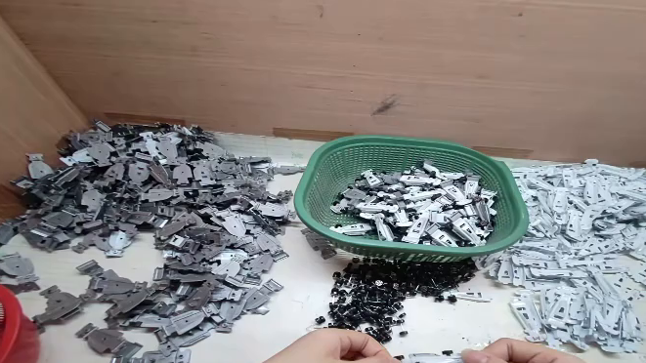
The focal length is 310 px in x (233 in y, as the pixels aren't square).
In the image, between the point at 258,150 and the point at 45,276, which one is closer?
the point at 45,276

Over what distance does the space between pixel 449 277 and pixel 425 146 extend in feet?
0.881

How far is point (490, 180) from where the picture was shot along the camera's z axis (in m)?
0.428

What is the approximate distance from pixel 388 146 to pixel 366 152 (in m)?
0.036

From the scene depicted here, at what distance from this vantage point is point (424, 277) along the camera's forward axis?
32.7cm

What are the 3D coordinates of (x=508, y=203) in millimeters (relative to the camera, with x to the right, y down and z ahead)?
(230, 34, 367)

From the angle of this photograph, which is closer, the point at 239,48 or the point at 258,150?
the point at 239,48

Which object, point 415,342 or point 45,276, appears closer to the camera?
point 415,342

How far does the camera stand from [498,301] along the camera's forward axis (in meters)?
0.306

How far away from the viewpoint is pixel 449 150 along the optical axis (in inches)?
18.78

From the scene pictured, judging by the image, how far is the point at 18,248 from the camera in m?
0.398

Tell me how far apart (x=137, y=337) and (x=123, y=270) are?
11.3 centimetres

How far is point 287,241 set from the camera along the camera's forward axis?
398 mm

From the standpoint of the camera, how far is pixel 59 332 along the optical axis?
301 mm

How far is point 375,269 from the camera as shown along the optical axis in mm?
350

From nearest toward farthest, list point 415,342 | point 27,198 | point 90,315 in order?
1. point 415,342
2. point 90,315
3. point 27,198

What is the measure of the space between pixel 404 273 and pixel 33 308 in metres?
0.406

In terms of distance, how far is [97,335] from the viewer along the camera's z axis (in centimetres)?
29.0

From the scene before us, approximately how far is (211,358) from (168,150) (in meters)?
0.361

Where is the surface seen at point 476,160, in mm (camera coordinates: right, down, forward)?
(224, -40, 455)

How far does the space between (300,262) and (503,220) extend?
0.258 m

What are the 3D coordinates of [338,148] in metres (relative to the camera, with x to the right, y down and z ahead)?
(0.024, -0.060, 0.474)

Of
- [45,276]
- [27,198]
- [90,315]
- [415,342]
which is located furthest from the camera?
[27,198]
